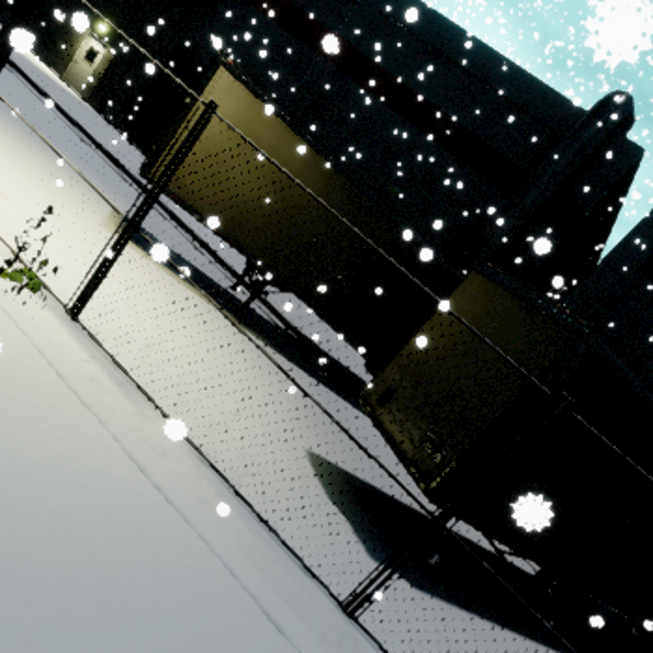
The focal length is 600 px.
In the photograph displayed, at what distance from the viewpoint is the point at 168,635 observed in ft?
12.2

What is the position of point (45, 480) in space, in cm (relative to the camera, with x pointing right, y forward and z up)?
(-211, 419, -115)

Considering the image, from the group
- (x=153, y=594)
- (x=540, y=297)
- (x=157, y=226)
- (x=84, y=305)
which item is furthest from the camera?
(x=157, y=226)

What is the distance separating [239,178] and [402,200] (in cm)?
1201

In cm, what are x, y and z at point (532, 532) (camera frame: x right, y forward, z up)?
(294, 852, -301)

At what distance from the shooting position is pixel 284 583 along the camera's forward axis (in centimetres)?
562

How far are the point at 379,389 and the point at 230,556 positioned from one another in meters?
4.82

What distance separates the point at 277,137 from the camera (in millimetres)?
13065

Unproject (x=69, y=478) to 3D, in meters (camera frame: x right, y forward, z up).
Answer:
(-2.03, 4.41, -1.20)

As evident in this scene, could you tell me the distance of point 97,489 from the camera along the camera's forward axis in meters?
4.54

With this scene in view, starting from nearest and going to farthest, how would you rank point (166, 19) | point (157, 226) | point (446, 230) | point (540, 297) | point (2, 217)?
point (540, 297)
point (2, 217)
point (157, 226)
point (446, 230)
point (166, 19)

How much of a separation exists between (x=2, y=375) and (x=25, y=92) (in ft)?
61.8

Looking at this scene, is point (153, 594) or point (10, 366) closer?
point (153, 594)

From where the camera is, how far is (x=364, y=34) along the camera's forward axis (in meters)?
25.4

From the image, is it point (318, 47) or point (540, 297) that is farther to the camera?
point (318, 47)

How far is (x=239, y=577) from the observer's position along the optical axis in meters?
4.83

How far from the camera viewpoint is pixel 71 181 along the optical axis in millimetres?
14331

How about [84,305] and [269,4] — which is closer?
[84,305]

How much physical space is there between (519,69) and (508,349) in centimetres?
1807

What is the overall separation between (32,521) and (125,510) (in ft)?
2.97

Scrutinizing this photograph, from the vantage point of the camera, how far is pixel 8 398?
475 cm

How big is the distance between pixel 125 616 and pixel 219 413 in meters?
4.68

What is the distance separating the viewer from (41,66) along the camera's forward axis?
1093 inches
